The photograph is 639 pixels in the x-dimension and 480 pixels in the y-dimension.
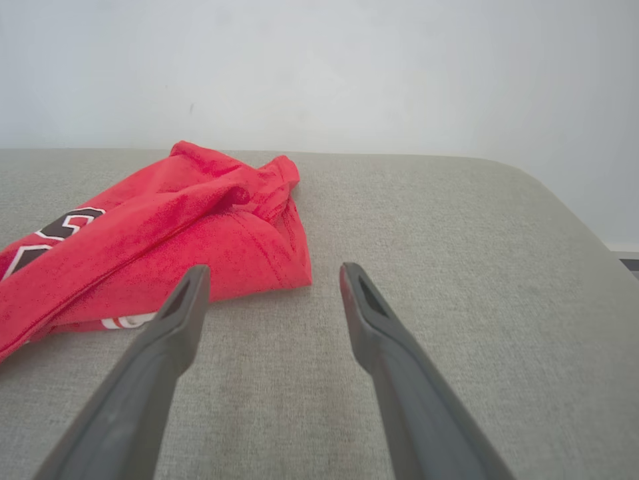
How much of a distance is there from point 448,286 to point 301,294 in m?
0.118

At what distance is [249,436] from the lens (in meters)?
0.166

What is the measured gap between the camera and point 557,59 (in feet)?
1.766

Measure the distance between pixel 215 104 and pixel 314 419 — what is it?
1.720 ft

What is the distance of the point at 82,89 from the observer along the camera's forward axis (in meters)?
0.512

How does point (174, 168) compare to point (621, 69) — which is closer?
point (174, 168)

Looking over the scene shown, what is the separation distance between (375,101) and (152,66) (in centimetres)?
36.4

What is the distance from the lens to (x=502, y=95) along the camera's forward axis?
0.568m

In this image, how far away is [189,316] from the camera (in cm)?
8.4

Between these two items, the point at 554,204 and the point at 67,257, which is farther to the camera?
the point at 554,204

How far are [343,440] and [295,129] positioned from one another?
512mm

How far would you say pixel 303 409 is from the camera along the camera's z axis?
18.0 centimetres

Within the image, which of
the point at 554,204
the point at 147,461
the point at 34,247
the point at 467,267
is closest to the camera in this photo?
the point at 147,461

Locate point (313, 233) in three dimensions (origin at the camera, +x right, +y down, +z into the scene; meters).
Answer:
(-0.005, -0.006, 0.289)

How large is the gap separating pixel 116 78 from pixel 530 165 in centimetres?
74.3

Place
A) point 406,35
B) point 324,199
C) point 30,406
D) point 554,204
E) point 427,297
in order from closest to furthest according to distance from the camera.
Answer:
point 30,406
point 427,297
point 324,199
point 554,204
point 406,35

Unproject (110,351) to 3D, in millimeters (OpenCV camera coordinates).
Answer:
(-132, 70, 187)

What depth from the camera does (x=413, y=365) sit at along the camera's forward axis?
72mm

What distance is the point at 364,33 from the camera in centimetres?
50.1

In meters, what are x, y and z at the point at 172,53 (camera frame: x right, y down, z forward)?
(-0.227, -0.288, 0.495)

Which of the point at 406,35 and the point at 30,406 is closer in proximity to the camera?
the point at 30,406

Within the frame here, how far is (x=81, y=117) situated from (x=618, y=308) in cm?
76.2

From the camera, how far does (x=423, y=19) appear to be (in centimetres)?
49.6
